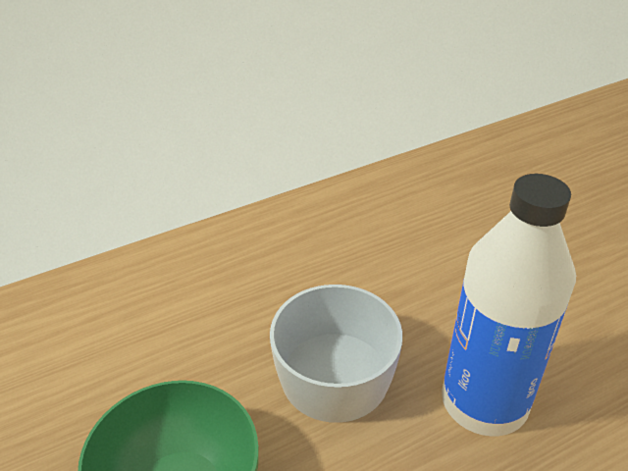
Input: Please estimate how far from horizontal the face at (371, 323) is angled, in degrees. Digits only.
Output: 83
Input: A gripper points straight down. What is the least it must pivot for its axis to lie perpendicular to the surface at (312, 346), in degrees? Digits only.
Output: 0
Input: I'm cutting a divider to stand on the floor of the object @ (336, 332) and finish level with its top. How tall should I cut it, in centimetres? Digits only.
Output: 4.7
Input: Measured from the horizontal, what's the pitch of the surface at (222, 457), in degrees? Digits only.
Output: 34
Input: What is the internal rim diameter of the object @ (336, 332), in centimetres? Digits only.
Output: 8.7
